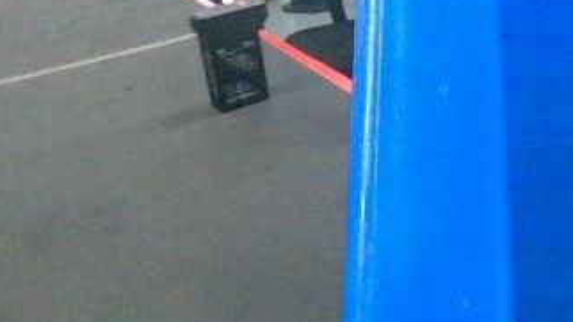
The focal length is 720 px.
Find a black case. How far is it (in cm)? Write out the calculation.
Pixel: (230, 56)
Edges: (225, 5), (250, 104)
Size in pixels = sqrt((250 - 225)^2 + (104 - 5)^2) = 102 px
True size: about 13.6 cm
Distance = focal length * true size / size in pixels = 720 * 13.6 / 102 = 96.0 cm
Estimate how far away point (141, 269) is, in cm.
66.9
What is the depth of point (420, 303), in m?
0.08
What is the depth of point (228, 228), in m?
0.72
